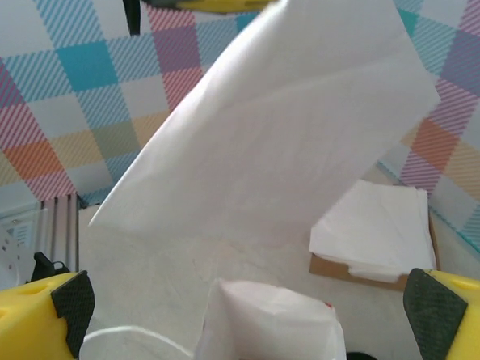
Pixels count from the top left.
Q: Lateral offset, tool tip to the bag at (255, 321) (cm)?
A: 1.0 cm to the right
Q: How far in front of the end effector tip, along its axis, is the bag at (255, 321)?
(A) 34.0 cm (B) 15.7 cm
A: B
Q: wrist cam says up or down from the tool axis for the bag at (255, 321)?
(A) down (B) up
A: A
